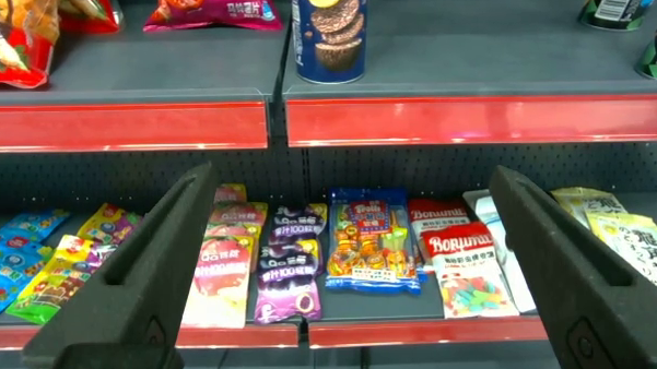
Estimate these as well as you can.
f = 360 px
point (269, 197) to point (584, 82) depth separation (centimeters) = 46
line length point (636, 239) to point (98, 111) (centimeters) = 90
point (98, 111) vs point (636, 239) closest = point (98, 111)
point (90, 95) depth from viewpoint (centimeters) = 31
point (560, 98) distance from viewpoint (centimeters) = 30
